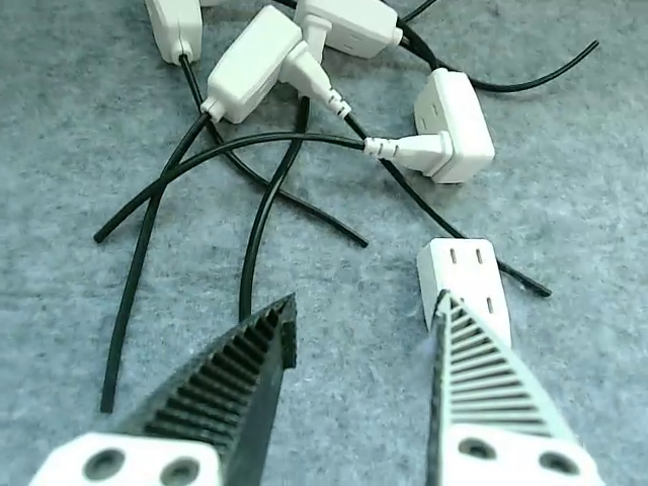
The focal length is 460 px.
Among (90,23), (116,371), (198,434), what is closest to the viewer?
(198,434)

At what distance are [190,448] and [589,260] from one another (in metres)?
0.233

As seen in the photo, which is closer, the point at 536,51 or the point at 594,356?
the point at 594,356

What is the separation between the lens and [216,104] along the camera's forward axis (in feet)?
0.729

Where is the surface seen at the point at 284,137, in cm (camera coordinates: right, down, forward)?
(-2.0, -5.3, 22.2)

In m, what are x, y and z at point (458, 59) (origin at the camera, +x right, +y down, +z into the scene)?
(0.088, -0.124, 0.304)

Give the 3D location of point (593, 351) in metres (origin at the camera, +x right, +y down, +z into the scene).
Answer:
(0.128, 0.050, 0.218)

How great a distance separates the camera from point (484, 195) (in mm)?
253

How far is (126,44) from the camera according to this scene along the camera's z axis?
0.881 ft

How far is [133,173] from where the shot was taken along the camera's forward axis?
22.9 centimetres

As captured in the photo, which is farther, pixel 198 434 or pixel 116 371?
pixel 116 371

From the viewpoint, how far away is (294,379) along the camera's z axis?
0.636ft

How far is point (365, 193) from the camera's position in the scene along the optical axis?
24.3 centimetres

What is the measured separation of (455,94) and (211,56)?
14.5cm

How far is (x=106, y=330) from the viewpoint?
0.632 feet

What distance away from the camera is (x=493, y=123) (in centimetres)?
28.0

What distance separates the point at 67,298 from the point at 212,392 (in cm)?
13.5

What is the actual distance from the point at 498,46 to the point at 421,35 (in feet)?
0.179

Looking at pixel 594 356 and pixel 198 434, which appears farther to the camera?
pixel 594 356

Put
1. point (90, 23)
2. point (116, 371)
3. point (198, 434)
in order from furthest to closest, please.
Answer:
point (90, 23)
point (116, 371)
point (198, 434)

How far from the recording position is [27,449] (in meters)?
0.169

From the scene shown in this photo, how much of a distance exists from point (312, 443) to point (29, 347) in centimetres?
12.1

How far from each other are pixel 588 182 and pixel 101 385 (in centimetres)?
27.3
